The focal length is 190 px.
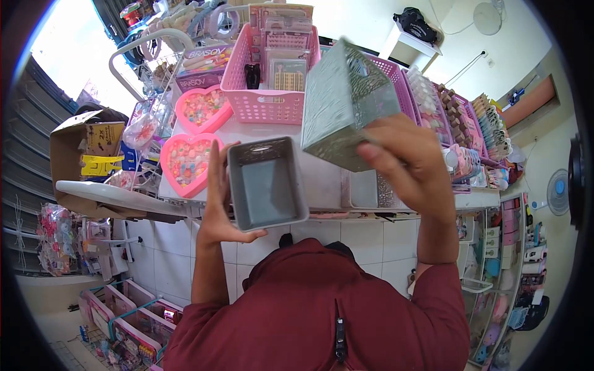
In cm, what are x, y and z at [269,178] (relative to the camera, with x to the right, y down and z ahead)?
(-4.5, -0.5, 36.6)

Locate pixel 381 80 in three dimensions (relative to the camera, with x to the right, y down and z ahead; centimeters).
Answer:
(12.7, -14.4, 22.3)

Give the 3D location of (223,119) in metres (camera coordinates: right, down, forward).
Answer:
(-0.154, -0.138, 0.393)

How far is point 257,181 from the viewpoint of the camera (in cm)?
36.2

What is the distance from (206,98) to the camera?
0.399 m

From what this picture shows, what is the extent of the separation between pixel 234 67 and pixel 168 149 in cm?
22.8

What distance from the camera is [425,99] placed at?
1.221ft

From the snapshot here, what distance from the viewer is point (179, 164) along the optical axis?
1.167 feet

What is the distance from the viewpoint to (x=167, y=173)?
13.22 inches

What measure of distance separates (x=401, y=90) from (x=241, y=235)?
526 millimetres

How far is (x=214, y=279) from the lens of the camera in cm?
33.1

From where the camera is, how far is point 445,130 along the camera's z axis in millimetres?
382

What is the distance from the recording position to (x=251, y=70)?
15.82 inches

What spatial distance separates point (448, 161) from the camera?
289 mm

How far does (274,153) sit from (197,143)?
0.170 meters
